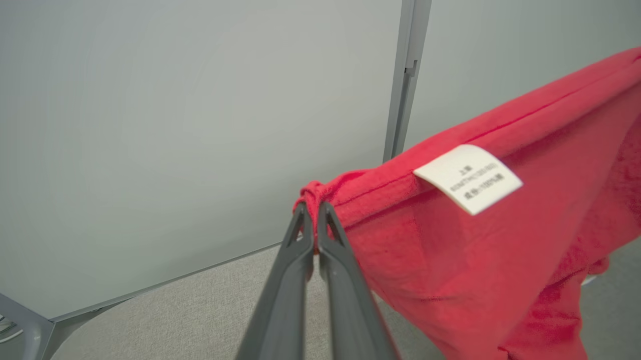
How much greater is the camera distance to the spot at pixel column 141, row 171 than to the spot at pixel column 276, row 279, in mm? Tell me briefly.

The spot at pixel column 141, row 171 is farther by 378mm.

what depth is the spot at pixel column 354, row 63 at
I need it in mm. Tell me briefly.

That's 476mm.

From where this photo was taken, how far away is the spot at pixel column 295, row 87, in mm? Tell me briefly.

It's about 459mm away.

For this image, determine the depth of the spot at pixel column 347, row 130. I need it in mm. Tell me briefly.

Close to 561mm.

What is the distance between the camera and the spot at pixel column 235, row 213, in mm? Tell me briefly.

582mm.

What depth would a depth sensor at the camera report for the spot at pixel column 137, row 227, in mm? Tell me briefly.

Maybe 508mm.

